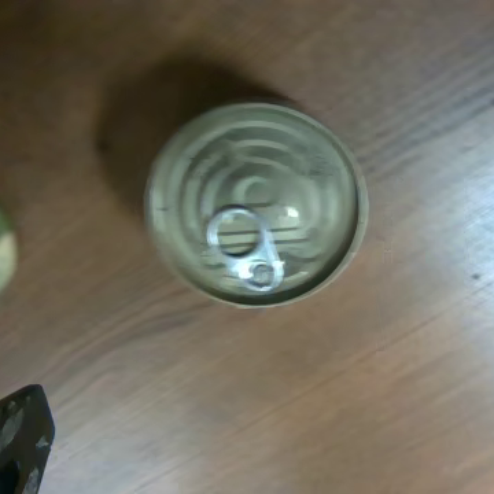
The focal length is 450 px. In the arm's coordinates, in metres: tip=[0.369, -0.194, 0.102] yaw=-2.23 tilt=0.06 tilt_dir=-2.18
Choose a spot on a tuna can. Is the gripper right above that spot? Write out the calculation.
Tuna can: pixel (255, 207)
Spot straight below the gripper: (271, 252)
Gap right in the picture ≈ -0.006 m
Gap up in the picture ≈ 0.017 m
Picture right, in the arm's axes = (cos(yaw), sin(yaw)) = (cos(-2.23), sin(-2.23)) = (-0.612, -0.790)
Picture up, in the arm's axes = (-sin(yaw), cos(yaw)) = (0.790, -0.612)
Move = gap right × picture right + gap up × picture up = -0.006 × (-0.612, -0.790) + 0.017 × (0.790, -0.612) = (0.017, -0.006) m
Goal = tip + move = (0.369, -0.194) + (0.017, -0.006) = (0.386, -0.200) m
Distance to move = √(0.017² + (-0.006)²) = 0.018 m
Lined up (within 0.02 m)? 0.018 < 0.02, so yes
